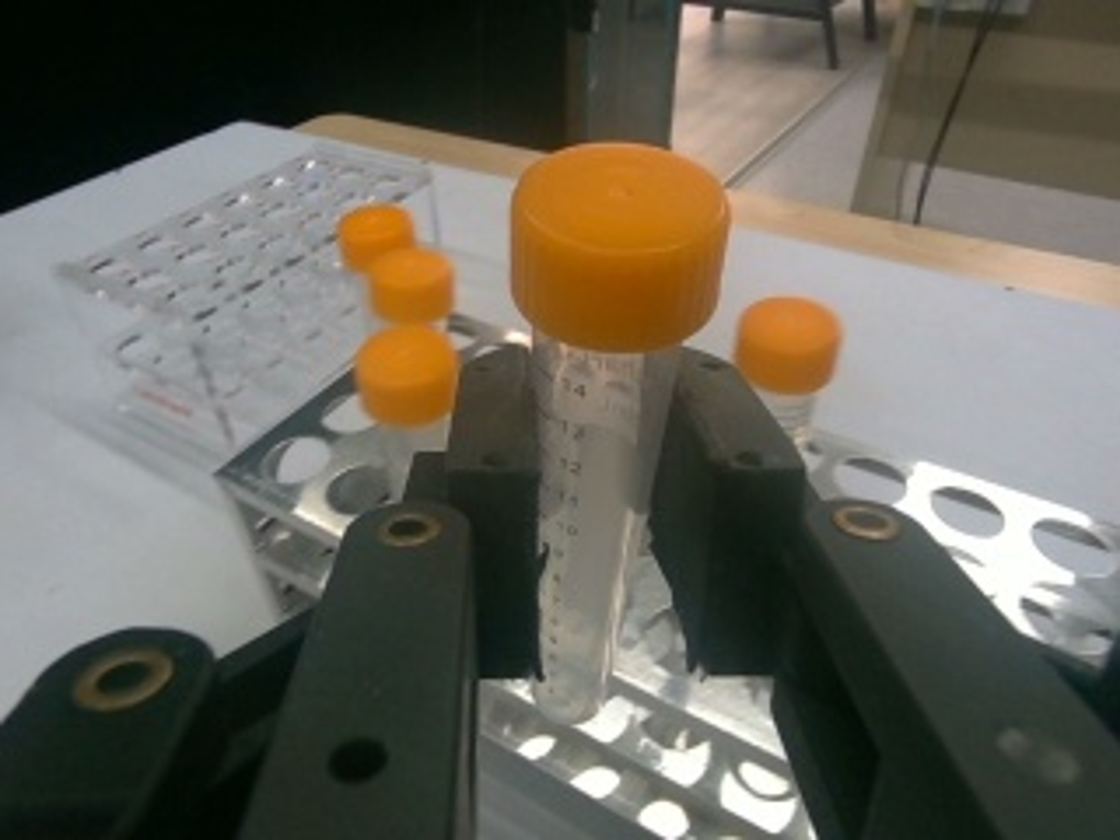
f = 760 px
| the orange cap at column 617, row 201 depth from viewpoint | 7 centimeters |
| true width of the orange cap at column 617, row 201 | 2 centimeters |
